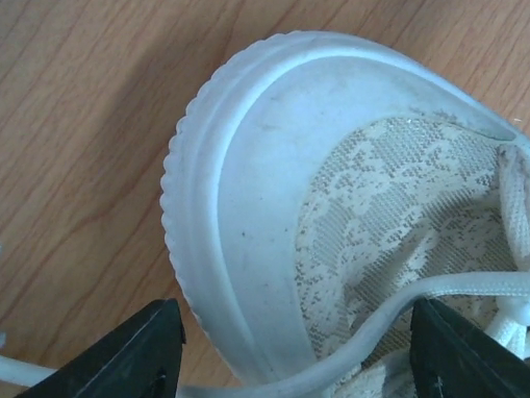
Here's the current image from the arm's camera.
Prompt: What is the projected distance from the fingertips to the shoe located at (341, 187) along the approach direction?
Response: around 0.7 centimeters

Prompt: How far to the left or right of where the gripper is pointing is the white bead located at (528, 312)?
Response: right: 4.6 centimeters

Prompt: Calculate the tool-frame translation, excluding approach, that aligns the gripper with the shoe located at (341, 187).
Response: right: 0.9 centimeters, then up: 3.3 centimeters

